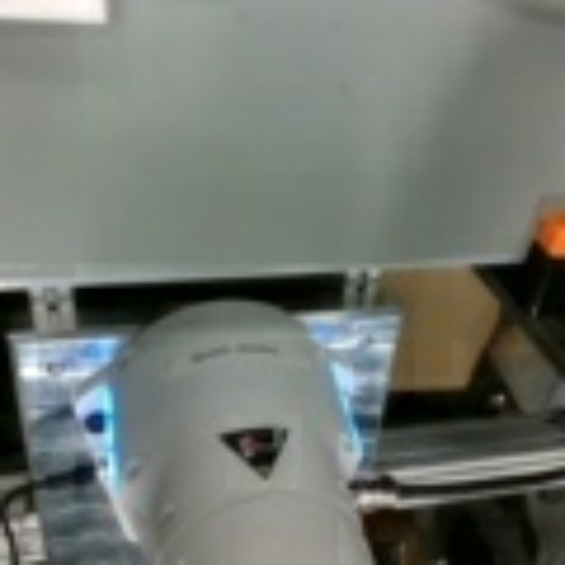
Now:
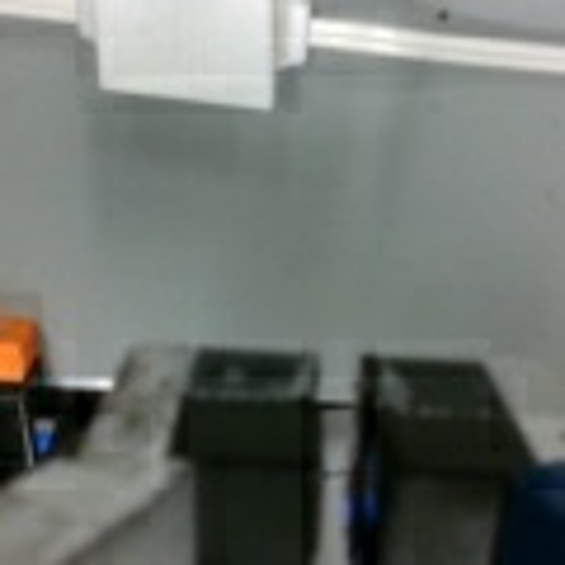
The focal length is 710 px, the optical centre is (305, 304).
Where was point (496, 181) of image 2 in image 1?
[300, 79]
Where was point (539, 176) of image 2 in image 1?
[332, 73]
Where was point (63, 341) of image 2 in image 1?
out of view
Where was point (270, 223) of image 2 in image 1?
[120, 127]
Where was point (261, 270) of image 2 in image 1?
[118, 169]
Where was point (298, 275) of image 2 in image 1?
[151, 171]
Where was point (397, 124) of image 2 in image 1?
[215, 35]
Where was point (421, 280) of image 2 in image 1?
[252, 166]
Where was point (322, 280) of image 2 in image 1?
[171, 173]
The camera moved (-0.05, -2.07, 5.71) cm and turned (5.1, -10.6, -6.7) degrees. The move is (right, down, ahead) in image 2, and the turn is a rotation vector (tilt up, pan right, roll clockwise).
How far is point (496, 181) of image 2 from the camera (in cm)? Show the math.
Same point in image 1: (300, 79)
Lens distortion: small
Corrected for the turn = (300, 79) rotated by (-5.1, 10.6, 6.7) degrees = (454, 152)
Parallax in x = 454 - 496 = -42 px
Pixels from centre = 454 - 305 = 149 px
Depth = (focal length * move right - pixels from centre * move ahead) / parallax = (710 * (-0.05) - 149 * 5.71) / (-42) = (-35.5 - 850.79) / (-42) = -886.29 / (-42) = 21.1 cm
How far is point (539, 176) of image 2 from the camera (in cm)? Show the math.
Same point in image 1: (332, 73)
Lens distortion: small
Corrected for the turn = (332, 73) rotated by (-5.1, 10.6, 6.7) degrees = (487, 148)
Parallax in x = 487 - 539 = -52 px
Pixels from centre = 487 - 305 = 182 px
Depth = (focal length * move right - pixels from centre * move ahead) / parallax = (710 * (-0.05) - 182 * 5.71) / (-52) = (-35.5 - 1039.22) / (-52) = -1074.72 / (-52) = 20.7 cm
